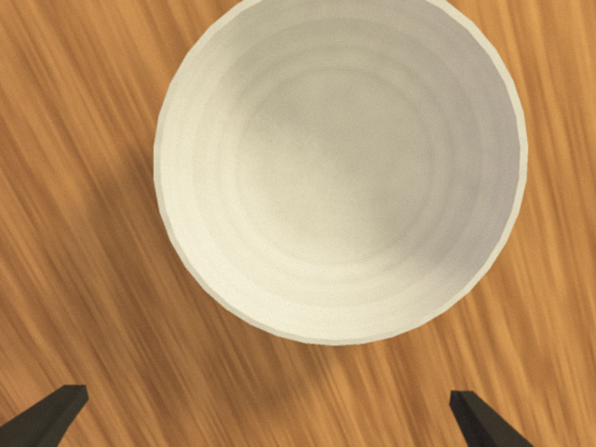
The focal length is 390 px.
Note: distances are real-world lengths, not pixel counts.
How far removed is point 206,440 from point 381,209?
174 mm

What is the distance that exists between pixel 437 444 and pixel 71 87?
278 millimetres

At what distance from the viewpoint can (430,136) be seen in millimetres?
182

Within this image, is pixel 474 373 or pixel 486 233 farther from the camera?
pixel 474 373

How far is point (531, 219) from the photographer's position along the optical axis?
198mm

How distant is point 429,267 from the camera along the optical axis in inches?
7.34

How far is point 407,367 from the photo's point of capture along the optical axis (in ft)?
0.726

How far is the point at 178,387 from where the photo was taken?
9.04 inches

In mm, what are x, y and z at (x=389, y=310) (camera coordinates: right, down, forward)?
(43, 41, 186)

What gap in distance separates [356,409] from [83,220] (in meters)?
0.184

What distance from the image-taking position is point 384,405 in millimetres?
228

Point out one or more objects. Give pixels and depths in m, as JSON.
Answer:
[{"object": "bowl", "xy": [340, 164], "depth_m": 0.190}]

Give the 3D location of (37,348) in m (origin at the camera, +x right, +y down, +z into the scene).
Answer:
(-0.149, 0.072, 0.226)

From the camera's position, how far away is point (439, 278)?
0.182m

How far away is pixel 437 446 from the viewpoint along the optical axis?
0.769 feet

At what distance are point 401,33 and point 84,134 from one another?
0.155 meters

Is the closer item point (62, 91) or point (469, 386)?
point (62, 91)

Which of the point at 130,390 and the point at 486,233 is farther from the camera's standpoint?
the point at 130,390
